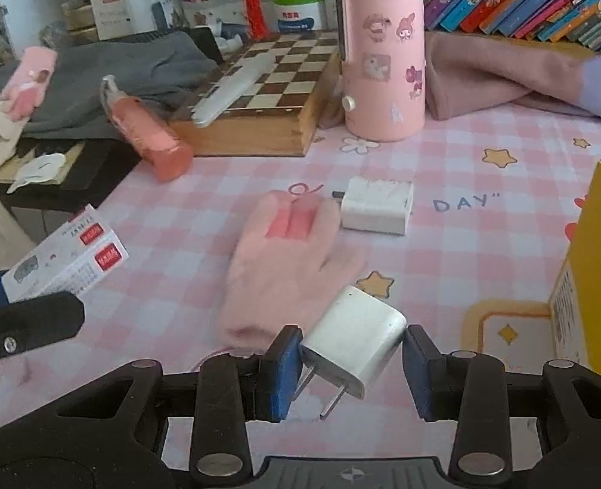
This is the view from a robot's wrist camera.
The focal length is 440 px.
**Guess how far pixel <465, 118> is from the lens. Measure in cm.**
46.2 centimeters.

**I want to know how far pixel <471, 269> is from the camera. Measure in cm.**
Somewhere near 30.6 centimeters.

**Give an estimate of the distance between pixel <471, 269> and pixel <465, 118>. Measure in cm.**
Close to 23.1 centimeters.

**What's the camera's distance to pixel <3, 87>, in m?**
The depth is 0.625 meters.

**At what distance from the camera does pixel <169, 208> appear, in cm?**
I'd estimate 41.4 centimeters.

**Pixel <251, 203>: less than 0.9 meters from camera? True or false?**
True.

